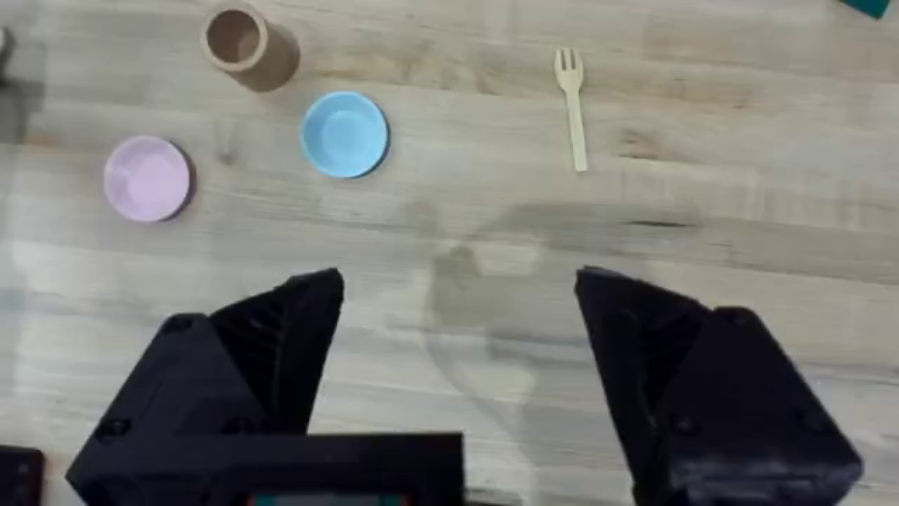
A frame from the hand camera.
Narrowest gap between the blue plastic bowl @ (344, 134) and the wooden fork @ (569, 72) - 16 centimeters
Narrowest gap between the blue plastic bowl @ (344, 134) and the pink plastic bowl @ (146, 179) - 11 centimeters
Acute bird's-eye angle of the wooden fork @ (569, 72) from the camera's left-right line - 88°
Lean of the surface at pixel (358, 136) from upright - 84°
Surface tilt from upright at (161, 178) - 88°
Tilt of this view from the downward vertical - 3°
